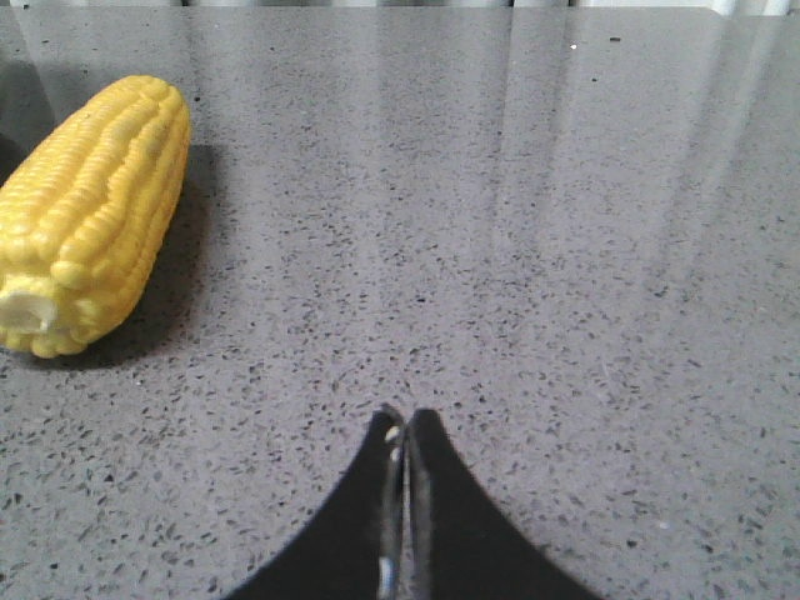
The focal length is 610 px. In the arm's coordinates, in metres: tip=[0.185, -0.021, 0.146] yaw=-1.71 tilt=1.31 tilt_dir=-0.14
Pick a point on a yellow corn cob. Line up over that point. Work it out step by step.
Yellow corn cob: at (88, 206)
Spot straight below the gripper: (410, 565)
Error right in the image ≈ -0.089 m
Error up in the image ≈ 0.083 m
Image right, in the arm's axes = (cos(yaw), sin(yaw)) = (cos(-1.71), sin(-1.71)) = (-0.139, -0.990)
Image up, in the arm's axes = (-sin(yaw), cos(yaw)) = (0.990, -0.139)
Move = error right × image right + error up × image up = -0.089 × (-0.139, -0.990) + 0.083 × (0.990, -0.139) = (0.095, 0.077) m
Goal = tip + move = (0.185, -0.021) + (0.095, 0.077) = (0.280, 0.056) m
Length of the move = √(0.095² + 0.077²) = 0.122 m
Already lined up (within 0.02 m)? 0.122 ≥ 0.02, so no
